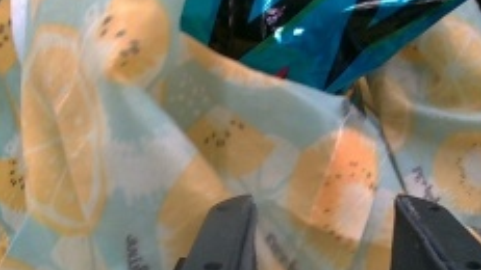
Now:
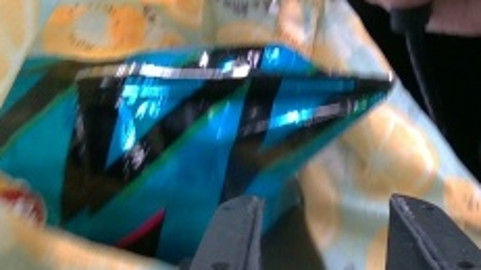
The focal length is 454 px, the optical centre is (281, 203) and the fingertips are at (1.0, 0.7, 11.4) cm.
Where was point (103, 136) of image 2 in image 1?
out of view
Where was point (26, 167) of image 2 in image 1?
[182, 18]
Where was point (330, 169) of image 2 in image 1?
[404, 85]
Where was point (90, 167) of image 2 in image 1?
[235, 22]
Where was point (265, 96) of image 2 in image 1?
out of view
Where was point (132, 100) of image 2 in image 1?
out of view
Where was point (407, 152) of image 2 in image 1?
out of view
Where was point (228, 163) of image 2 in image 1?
[343, 34]
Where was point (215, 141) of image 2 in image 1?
[336, 11]
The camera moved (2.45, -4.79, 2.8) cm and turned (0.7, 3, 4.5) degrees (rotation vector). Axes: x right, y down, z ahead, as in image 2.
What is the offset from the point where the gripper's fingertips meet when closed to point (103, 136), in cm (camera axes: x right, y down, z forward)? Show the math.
Same point in image 1: out of view, so can't triangulate
Estimated depth ≈ 12.7 cm
Right of the camera = (x - centre x) * depth / focal length = (103 - 281) * 12.7 / 454 = -5.0 cm
Down from the camera = (y - centre y) * depth / focal length = (136 - 203) * 12.7 / 454 = -1.9 cm
From the fingertips = (right, down, depth) - fingertips = (-5.0, -1.9, 12.7) - (1.0, 0.7, 11.4) = (-6.0, -2.6, 1.3) cm
Would the fingertips close on that exact spot? no
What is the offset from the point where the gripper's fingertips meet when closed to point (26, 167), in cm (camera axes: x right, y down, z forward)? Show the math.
Same point in image 1: (182, 18)
Lens distortion: small
With the camera's turn undone = (182, 18) rotated by (-0.7, -3, -4.5) degrees = (143, 31)
Parallax in y = 31 - 167 = -136 px
Pixels from centre = 31 - 203 = -172 px
Depth = (focal length * move down - pixels from centre * move ahead) / parallax = (454 * (-4.79) - (-172) * 2.8) / (-136) = (-2174.66 - (-481.6)) / (-136) = -1693.06 / (-136) = 12.4 cm
Right of the camera = (x - centre x) * depth / focal length = (26 - 281) * 12.4 / 454 = -7.0 cm
Down from the camera = (y - centre y) * depth / focal length = (167 - 203) * 12.4 / 454 = -1.0 cm
From the fingertips = (right, down, depth) - fingertips = (-7.0, -1.0, 12.4) - (1.0, 0.7, 11.4) = (-8.0, -1.7, 1.0) cm
Would the fingertips close on that exact spot? no
